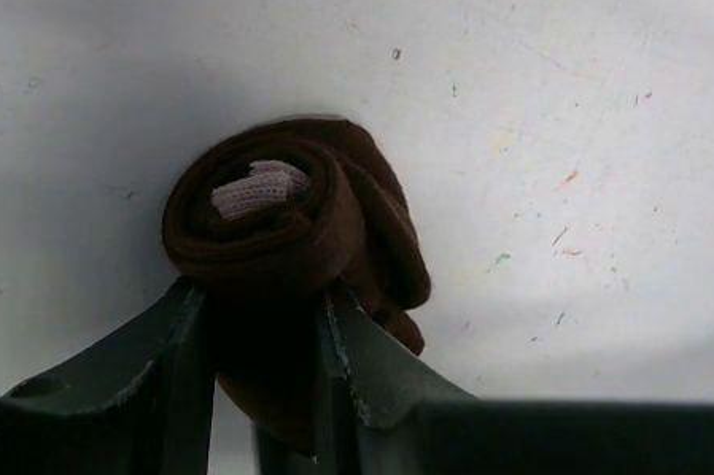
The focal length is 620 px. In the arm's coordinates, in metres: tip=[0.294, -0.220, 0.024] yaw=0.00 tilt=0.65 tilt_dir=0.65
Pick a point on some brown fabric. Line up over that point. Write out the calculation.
Brown fabric: pixel (261, 264)
Where the gripper would land: (268, 274)
Error right in the picture ≈ -0.009 m
Error up in the picture ≈ 0.015 m
Picture right, in the arm's axes = (cos(yaw), sin(yaw)) = (cos(0.00), sin(0.00)) = (1.000, 0.000)
Picture up, in the arm's axes = (-sin(yaw), cos(yaw)) = (0.000, 1.000)
Move = error right * picture right + error up * picture up = -0.009 * (1.000, 0.000) + 0.015 * (0.000, 1.000) = (-0.009, 0.015) m
Goal = tip + move = (0.294, -0.220) + (-0.009, 0.015) = (0.285, -0.205) m
Distance to move = sqrt((-0.009)^2 + 0.015^2) = 0.017 m
Lined up before moving (within 0.02 m)? 0.017 < 0.02, so yes
